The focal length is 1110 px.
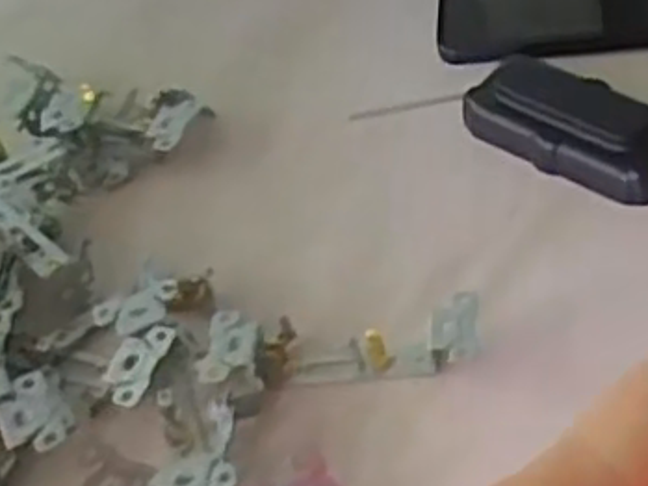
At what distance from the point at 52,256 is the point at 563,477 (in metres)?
0.300

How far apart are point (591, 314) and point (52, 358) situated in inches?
8.66

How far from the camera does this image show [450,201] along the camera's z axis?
0.517 m

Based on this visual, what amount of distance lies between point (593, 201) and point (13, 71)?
30.3 centimetres

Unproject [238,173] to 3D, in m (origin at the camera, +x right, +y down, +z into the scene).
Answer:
(-0.039, -0.034, 0.562)

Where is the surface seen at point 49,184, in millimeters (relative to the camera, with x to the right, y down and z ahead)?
(-123, -29, 566)

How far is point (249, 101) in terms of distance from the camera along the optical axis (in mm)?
594

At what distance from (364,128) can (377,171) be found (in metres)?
0.035

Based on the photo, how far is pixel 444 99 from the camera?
22.71 inches

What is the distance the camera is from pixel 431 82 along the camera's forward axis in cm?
59.3

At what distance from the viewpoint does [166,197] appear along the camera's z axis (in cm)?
55.5

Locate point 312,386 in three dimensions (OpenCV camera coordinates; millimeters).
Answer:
(-2, 57, 472)

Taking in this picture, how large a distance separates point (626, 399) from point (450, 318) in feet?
0.538

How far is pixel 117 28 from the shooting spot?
2.075 ft

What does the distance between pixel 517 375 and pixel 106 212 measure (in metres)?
0.216

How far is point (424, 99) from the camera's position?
0.584 meters

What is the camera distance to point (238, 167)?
56.5cm

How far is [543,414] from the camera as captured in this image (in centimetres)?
41.9
